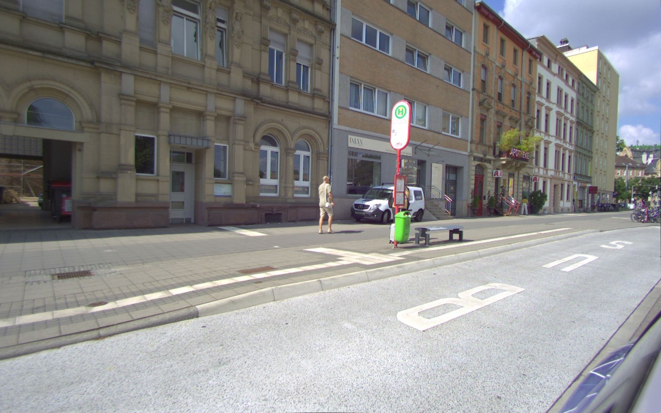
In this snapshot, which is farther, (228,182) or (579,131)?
(579,131)

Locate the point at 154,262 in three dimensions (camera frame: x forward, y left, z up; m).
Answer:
(6.59, 3.32, -1.10)

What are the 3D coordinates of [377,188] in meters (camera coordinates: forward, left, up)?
(16.78, -2.51, 0.64)

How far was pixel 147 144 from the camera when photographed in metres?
13.5

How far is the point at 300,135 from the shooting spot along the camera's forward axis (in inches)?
613

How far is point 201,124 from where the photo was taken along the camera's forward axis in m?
12.4

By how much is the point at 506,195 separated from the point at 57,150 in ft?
96.4

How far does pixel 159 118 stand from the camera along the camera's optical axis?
1127cm

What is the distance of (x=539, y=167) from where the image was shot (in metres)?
34.8

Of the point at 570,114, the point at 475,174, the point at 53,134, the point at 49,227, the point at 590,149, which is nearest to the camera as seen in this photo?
the point at 53,134

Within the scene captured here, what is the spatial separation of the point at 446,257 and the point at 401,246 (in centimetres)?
160

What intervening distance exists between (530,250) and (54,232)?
43.0 ft

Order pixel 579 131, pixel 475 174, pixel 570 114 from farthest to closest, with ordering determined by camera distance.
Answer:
pixel 579 131 → pixel 570 114 → pixel 475 174

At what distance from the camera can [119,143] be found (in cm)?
1052

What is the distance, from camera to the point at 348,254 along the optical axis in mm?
7321

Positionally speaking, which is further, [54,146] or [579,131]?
[579,131]

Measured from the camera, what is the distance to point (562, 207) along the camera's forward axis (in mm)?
38987

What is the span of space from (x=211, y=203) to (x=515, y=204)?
28157mm

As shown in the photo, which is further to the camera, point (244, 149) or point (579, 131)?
point (579, 131)

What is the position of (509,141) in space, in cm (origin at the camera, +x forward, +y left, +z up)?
(2707, -1449, 463)

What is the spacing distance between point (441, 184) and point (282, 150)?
12.3 m

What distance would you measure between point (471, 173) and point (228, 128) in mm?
19321

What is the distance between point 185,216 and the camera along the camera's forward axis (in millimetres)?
12880
